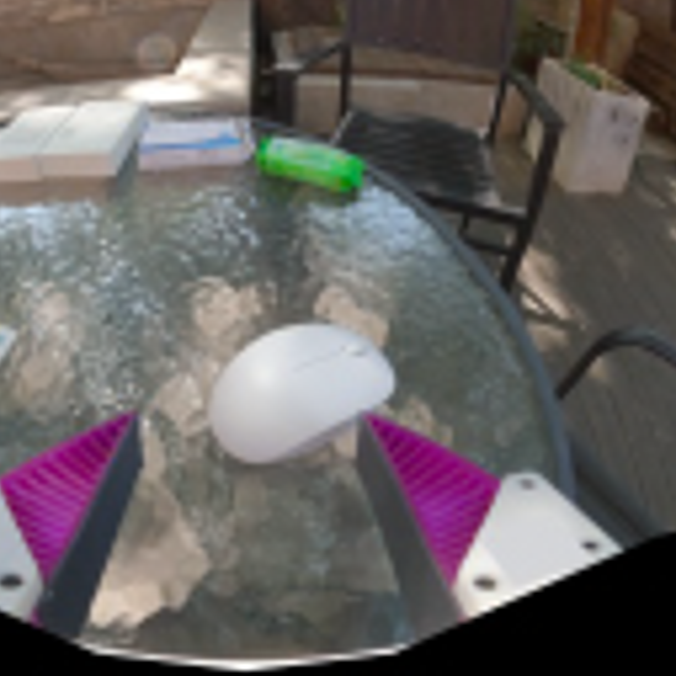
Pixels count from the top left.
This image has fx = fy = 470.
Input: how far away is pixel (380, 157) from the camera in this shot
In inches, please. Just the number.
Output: 41.2
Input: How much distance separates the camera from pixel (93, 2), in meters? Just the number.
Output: 2.066
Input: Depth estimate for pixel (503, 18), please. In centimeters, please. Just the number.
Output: 96.9
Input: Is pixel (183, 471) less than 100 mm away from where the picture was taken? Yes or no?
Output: No
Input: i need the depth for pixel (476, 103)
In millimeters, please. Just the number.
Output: 2097
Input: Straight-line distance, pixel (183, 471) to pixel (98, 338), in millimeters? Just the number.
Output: 103
